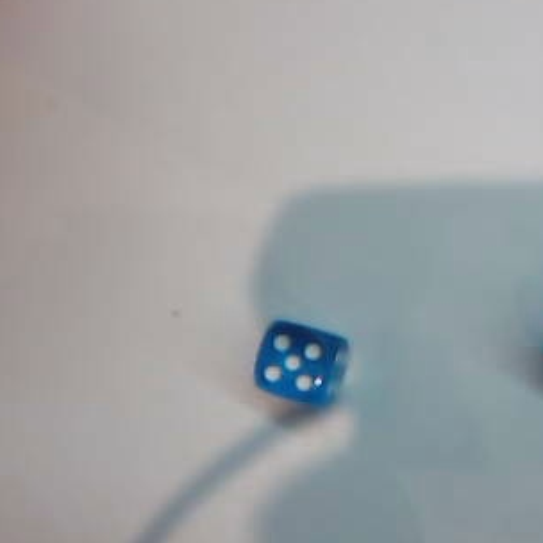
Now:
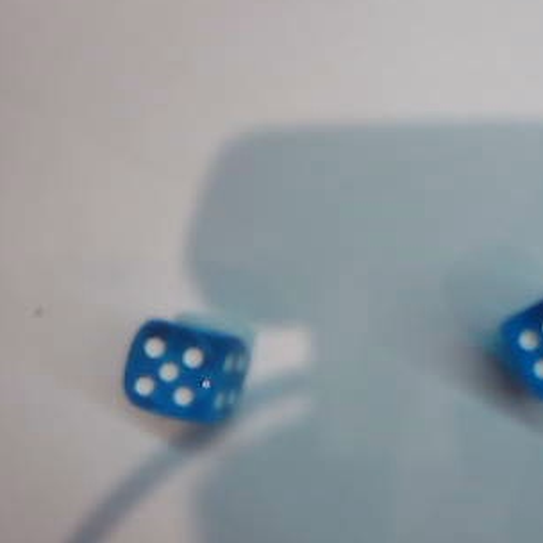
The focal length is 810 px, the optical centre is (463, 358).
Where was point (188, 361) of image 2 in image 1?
[308, 354]
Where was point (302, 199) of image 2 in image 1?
[398, 224]
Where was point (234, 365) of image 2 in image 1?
[341, 359]
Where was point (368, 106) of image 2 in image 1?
[454, 149]
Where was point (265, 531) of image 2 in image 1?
[358, 501]
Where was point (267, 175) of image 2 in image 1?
[369, 204]
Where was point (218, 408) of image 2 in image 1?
[329, 393]
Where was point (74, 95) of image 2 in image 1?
[211, 135]
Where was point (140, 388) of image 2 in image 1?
[269, 375]
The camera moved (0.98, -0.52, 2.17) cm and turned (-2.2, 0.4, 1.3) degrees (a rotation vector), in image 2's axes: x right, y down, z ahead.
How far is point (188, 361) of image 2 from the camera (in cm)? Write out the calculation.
Same point in image 1: (308, 354)
Lens distortion: small
With the camera's turn undone = (308, 354) rotated by (2.2, -0.4, -1.3) degrees = (302, 326)
Shift in x = 302 - 188 = 114 px
Pixels from centre = 302 - 463 = -161 px
Depth = (focal length * move right - pixels from centre * move ahead) / shift = (810 * 0.98 - (-161) * 2.17) / 114 = (793.8 - (-349.37)) / 114 = 1143.17 / 114 = 10.0 cm
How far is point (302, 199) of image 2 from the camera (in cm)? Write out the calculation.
Same point in image 1: (398, 224)
Lens distortion: small
With the camera's turn undone = (398, 224) rotated by (2.2, -0.4, -1.3) degrees = (388, 193)
Shift in x = 388 - 302 = 86 px
Pixels from centre = 388 - 463 = -75 px
Depth = (focal length * move right - pixels from centre * move ahead) / shift = (810 * 0.98 - (-75) * 2.17) / 86 = (793.8 - (-162.75)) / 86 = 956.55 / 86 = 11.1 cm
